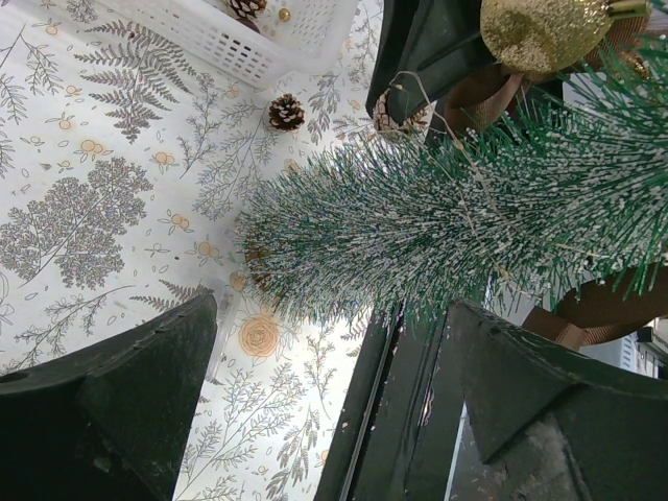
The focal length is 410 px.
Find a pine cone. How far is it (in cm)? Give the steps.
Position in the image: (286, 114)
Opposite edges: (287, 94), (287, 130)
Size in pixels = 130 − 94 = 36 px
Actual size ≈ 3.7 cm
Depth = focal length × actual size / size in pixels = 410 × 3.7 / 36 = 42.1 cm
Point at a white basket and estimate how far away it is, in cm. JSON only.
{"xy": [303, 44], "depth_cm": 42.3}
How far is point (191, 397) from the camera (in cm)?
12.5
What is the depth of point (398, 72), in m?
0.262
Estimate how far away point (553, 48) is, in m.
0.118
